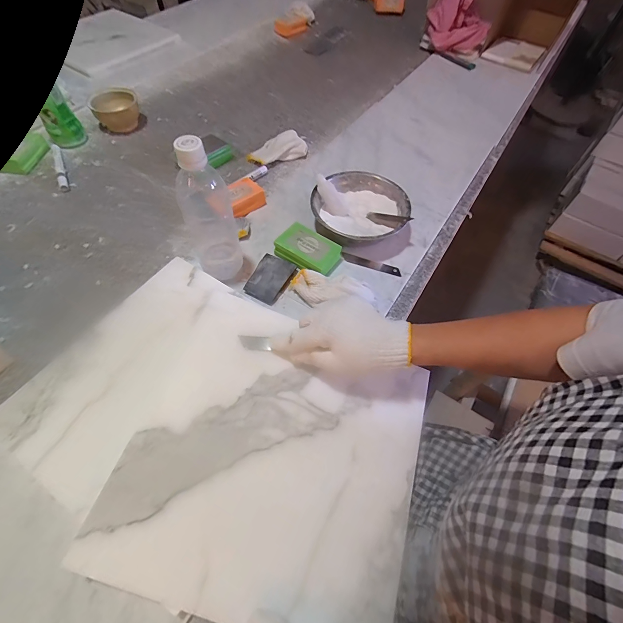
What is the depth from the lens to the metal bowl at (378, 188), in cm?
57.0
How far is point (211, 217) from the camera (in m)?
0.407
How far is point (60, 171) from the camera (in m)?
0.630
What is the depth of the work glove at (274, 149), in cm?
68.5
